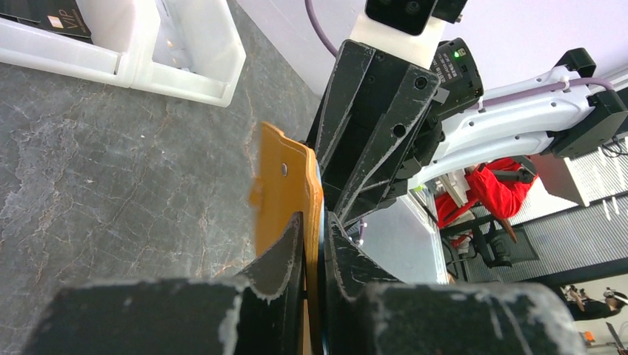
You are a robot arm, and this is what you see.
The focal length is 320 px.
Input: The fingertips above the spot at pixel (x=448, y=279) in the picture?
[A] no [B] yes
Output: B
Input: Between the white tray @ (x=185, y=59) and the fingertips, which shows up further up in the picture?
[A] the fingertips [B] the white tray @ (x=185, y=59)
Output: B
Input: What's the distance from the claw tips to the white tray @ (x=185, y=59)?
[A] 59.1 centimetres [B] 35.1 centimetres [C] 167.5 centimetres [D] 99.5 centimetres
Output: B
